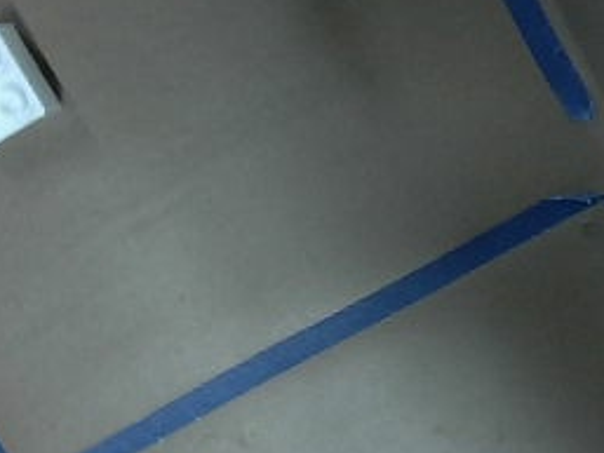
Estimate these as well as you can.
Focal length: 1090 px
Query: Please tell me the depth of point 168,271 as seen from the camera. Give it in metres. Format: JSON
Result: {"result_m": 0.385}
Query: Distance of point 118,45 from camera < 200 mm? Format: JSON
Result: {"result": false}
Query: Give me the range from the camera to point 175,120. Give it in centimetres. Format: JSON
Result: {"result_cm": 37.4}
